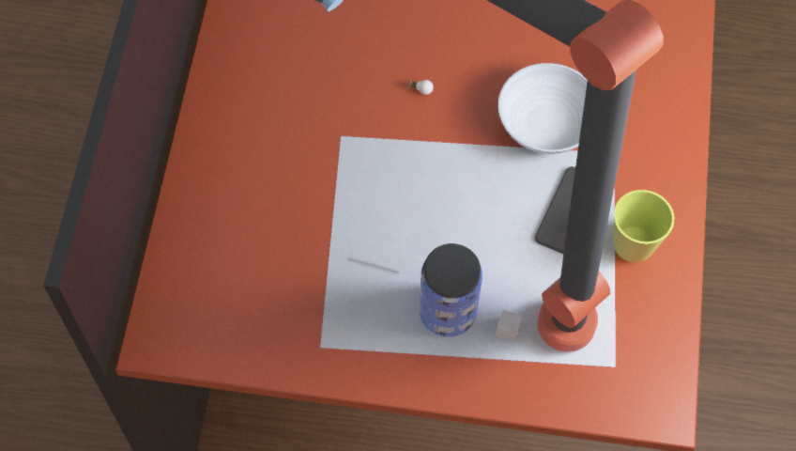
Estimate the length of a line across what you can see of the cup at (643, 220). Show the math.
Real size ~ 10.4 cm
Edges: (643, 190), (643, 259)
Apparent size = 259 - 190 = 69 px
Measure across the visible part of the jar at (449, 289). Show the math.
Real size ~ 8.1 cm
Edges: (421, 285), (478, 294)
Apparent size = sqrt((478 - 421)**2 + (294 - 285)**2) = 58 px
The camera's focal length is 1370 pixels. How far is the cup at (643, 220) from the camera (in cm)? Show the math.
Distance = focal length * real size / apparent size = 1370 * 10.4 / 69 = 206.5 cm
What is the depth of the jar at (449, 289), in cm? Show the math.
Distance = focal length * real size / apparent size = 1370 * 8.1 / 58 = 191.3 cm
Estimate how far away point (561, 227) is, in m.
2.102
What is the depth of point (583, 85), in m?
2.179
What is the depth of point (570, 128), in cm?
218.5
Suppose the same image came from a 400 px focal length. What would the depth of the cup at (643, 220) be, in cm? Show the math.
Distance = focal length * real size / apparent size = 400 * 10.4 / 69 = 60.3 cm
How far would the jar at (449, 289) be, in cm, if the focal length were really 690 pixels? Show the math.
Distance = focal length * real size / apparent size = 690 * 8.1 / 58 = 96.4 cm
